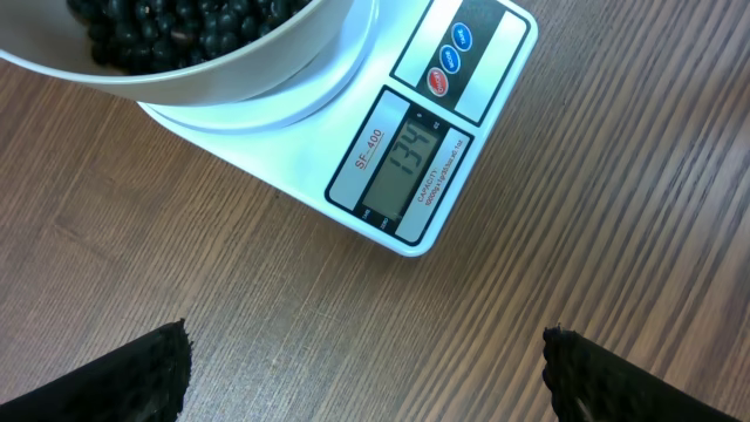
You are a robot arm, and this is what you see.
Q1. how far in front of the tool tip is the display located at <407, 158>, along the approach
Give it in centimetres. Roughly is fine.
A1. 12 centimetres

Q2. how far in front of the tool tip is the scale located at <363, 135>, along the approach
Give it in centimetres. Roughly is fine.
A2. 12 centimetres

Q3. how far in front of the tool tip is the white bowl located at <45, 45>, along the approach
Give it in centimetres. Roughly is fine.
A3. 9 centimetres

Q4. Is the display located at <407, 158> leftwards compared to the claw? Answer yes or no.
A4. no

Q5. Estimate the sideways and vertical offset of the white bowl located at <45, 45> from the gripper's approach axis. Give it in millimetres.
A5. left 128 millimetres and up 66 millimetres

